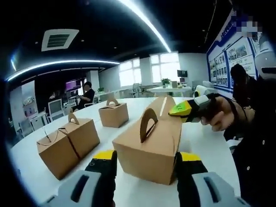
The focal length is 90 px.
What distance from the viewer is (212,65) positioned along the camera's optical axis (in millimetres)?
2599

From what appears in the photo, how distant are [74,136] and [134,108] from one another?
0.48m

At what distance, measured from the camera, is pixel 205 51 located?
3.02m

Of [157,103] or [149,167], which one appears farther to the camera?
[157,103]

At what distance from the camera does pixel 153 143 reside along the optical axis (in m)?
0.12

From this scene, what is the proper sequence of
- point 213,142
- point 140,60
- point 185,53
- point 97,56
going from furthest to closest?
point 140,60
point 185,53
point 97,56
point 213,142

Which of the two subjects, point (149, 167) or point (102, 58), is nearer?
point (149, 167)

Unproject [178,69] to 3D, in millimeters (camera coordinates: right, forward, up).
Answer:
(1710, 4133, 2100)

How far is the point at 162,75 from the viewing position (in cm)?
450.8

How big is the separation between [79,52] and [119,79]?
10.728 ft

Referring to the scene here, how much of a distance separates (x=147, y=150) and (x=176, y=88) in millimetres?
2250

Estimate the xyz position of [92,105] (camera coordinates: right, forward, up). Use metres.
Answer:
(-0.619, 0.939, 0.055)

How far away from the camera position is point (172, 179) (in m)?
0.12

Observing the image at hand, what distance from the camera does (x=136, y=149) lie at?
0.356 feet

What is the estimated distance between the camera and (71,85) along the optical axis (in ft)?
7.25

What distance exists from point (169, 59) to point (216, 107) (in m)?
4.88

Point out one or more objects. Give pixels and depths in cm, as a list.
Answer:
- seated person [87, 95]: 211.0 cm

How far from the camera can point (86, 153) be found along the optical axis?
0.654ft
